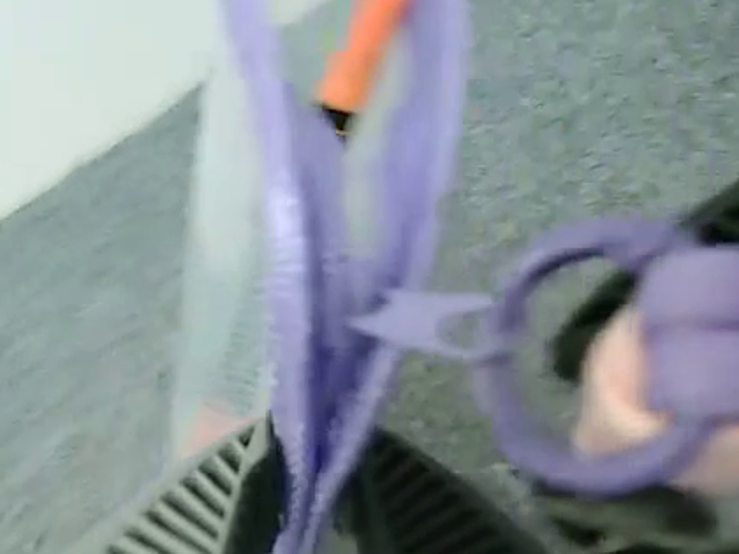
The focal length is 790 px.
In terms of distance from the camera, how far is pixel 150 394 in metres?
0.344

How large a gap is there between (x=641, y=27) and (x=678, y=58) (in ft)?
0.124

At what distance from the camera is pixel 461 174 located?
0.405 m

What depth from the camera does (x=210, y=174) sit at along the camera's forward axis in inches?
17.57

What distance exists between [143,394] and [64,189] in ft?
0.579

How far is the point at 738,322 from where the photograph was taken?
0.075 metres

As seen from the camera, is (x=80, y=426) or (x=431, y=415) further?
(x=80, y=426)

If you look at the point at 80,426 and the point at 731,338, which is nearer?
the point at 731,338

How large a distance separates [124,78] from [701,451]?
44.5cm

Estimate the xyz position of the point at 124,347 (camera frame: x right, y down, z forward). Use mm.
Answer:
(-114, 33, 366)

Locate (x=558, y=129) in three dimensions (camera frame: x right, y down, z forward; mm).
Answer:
(97, -76, 416)

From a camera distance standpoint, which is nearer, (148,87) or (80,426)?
(80,426)

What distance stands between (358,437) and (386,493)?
0.010 meters

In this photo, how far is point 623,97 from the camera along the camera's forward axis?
42.4 centimetres

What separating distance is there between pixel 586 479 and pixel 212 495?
5.0 centimetres

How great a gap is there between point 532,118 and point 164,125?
0.222 m

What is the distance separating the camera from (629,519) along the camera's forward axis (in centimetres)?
8.6

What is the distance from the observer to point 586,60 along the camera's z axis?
453 mm

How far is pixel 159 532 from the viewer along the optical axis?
9.8 centimetres

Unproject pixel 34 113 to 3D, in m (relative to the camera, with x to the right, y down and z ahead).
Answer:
(-0.183, -0.089, 0.435)

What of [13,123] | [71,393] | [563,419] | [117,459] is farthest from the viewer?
[13,123]

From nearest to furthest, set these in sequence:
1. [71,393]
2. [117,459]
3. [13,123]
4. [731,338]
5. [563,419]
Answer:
[731,338], [563,419], [117,459], [71,393], [13,123]

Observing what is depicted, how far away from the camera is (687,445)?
0.253ft
